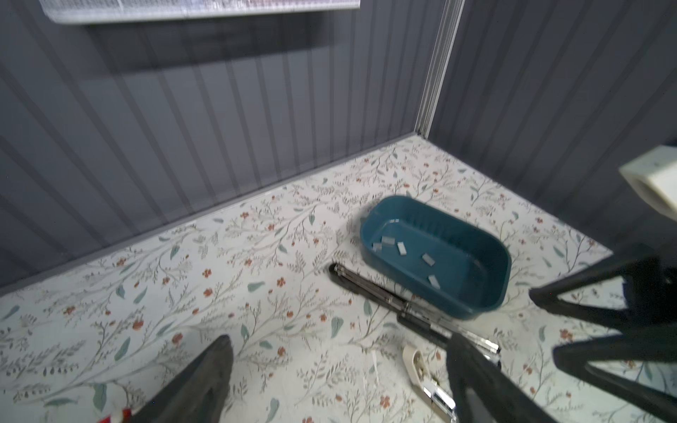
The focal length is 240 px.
- Could you check whether the black stapler at (366,289) is right or left of the gripper in this image?
- right
- If the goal is to move the gripper toward the teal tray at (457,312), is the correct sideways direction left or right?
- right
